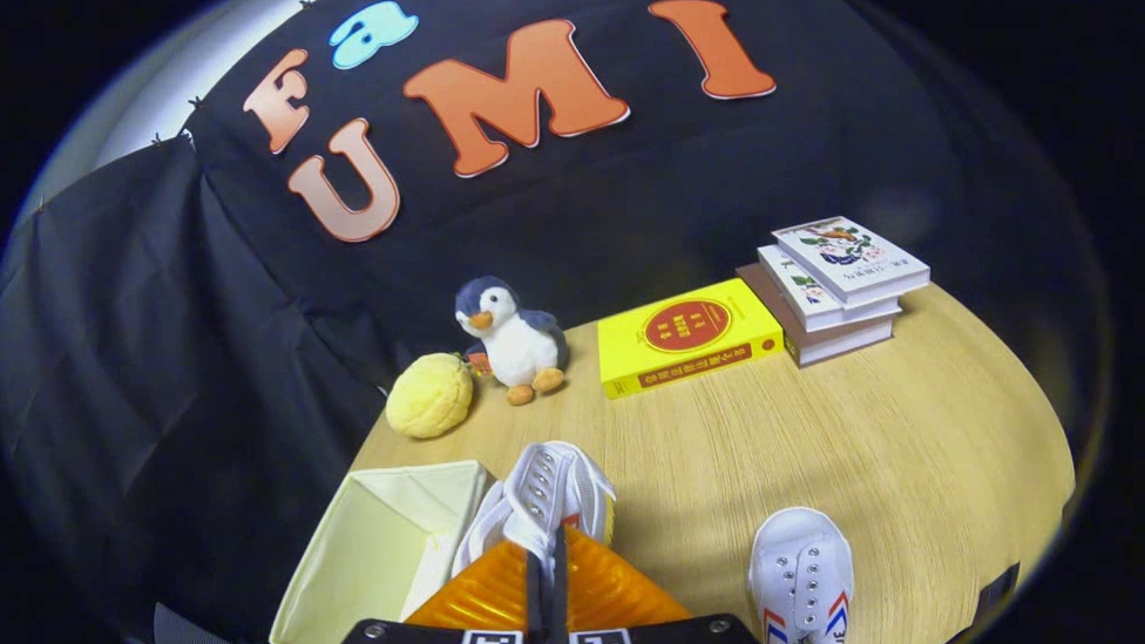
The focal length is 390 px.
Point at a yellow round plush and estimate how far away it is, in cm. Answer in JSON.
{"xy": [429, 395], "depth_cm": 60.3}
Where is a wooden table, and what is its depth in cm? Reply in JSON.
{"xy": [839, 452], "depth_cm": 29.9}
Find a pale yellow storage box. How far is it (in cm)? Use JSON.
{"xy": [374, 543], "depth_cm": 36.3}
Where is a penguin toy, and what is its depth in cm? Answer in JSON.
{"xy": [515, 338], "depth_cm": 58.6}
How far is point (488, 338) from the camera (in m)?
0.603
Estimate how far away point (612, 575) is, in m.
0.099
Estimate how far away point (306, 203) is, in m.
0.770
